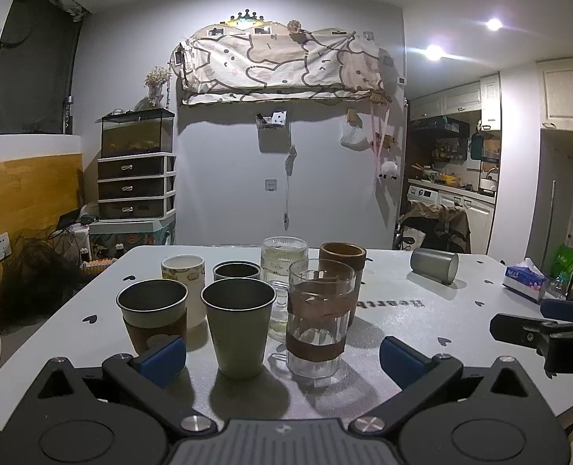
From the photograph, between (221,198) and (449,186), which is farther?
(449,186)

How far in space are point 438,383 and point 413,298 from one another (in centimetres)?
52.7

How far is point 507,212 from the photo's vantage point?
5.635 ft

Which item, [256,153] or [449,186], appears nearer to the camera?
[256,153]

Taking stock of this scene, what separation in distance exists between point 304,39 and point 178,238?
1.17 meters

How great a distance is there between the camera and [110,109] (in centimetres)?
121.4

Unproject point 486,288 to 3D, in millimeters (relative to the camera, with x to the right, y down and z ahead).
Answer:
(501, 123, 604)

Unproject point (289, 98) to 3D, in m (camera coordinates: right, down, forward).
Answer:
(0.015, -0.623, 1.258)

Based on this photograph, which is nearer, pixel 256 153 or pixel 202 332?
pixel 202 332

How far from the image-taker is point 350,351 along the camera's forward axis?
0.38m

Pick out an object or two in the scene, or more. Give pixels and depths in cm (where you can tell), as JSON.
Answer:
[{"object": "brown band", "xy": [316, 352]}, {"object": "green cup", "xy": [238, 330], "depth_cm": 28.7}, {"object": "white tabletop", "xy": [401, 329], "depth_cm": 43.5}]

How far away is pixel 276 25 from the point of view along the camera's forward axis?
3.873 feet

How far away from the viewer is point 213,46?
1.18 metres

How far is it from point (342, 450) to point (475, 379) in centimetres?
5.7

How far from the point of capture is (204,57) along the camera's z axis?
3.882 feet

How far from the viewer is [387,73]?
1274 millimetres

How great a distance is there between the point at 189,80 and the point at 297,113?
0.52 m

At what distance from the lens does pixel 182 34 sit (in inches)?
45.74
